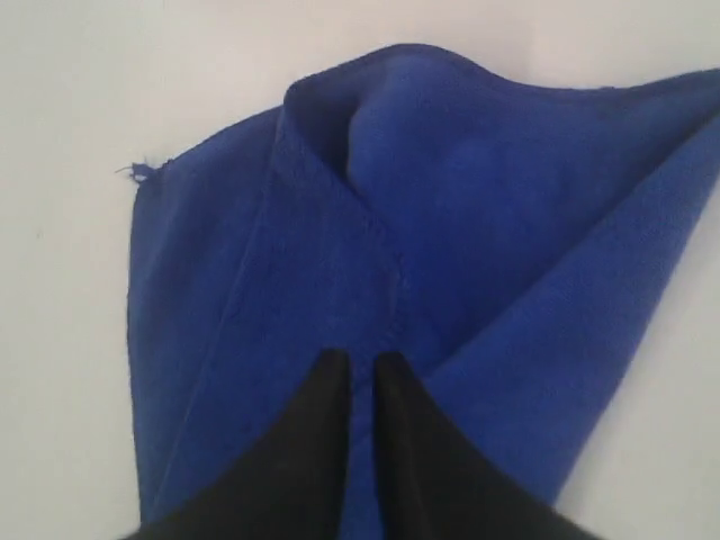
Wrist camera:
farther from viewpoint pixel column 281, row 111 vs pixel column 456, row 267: pixel column 281, row 111
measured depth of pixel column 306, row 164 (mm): 234
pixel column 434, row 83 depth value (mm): 217
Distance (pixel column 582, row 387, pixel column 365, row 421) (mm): 73
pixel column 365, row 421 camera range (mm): 196
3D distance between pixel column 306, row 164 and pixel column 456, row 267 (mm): 77
